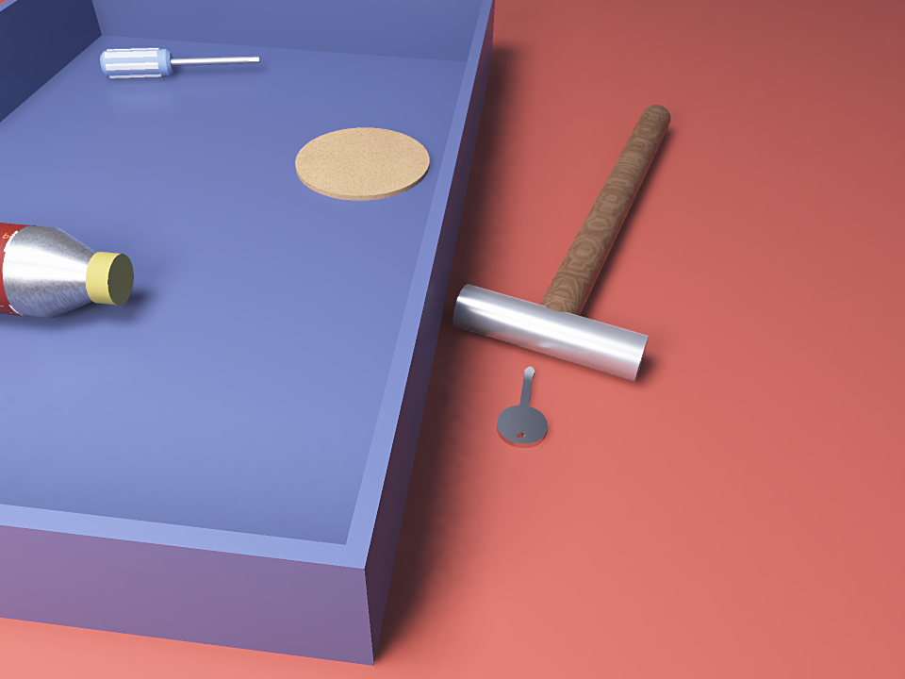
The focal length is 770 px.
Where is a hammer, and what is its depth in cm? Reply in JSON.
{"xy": [577, 276], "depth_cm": 46.8}
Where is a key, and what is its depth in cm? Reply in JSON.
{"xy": [522, 420], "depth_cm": 41.1}
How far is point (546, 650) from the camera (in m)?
0.32
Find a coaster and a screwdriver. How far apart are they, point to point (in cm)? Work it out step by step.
Coaster: pixel (362, 163), depth ≈ 59.5 cm
Screwdriver: pixel (156, 62), depth ≈ 68.9 cm
Gap across the image ≈ 22.5 cm
Depth gap = 68.9 - 59.5 = 9.4 cm
Straight-line distance = √(gap across the image² + depth gap²) = √(22.5² + 9.4²) = 24.4 cm
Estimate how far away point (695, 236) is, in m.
0.55
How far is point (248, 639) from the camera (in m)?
0.31
